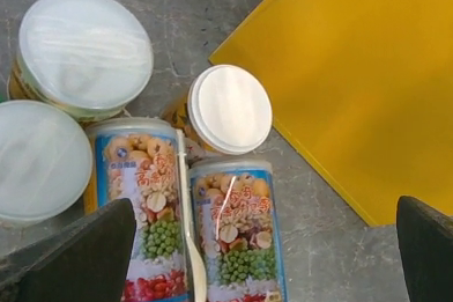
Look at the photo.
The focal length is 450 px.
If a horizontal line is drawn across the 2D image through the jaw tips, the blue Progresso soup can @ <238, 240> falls below it.
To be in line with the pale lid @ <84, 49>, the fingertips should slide 104 millimeters left.
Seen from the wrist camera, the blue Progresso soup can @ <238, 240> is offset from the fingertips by 19 millimeters left.
